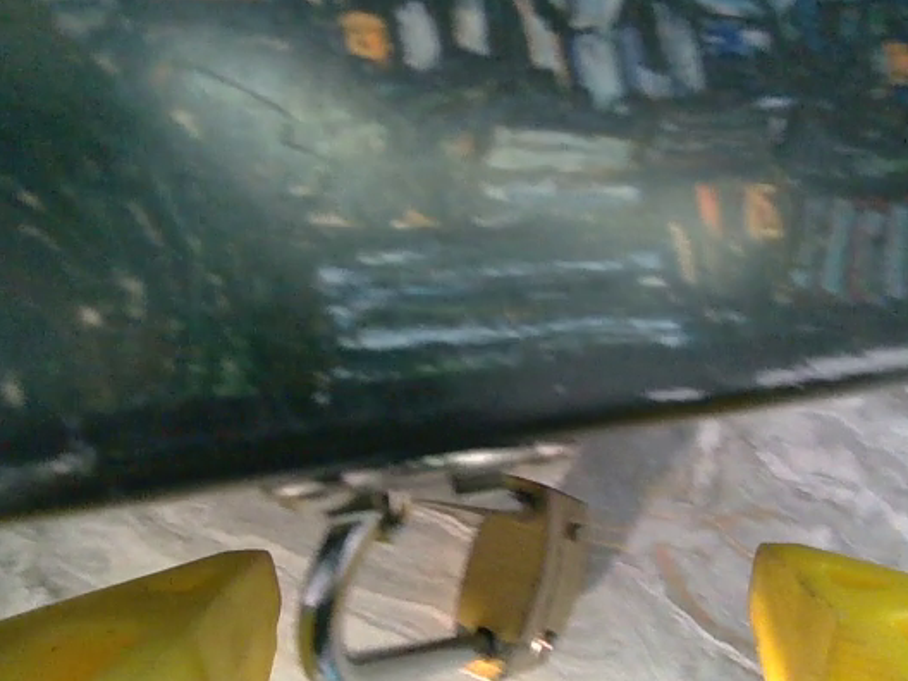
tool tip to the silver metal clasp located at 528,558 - 1.2 cm
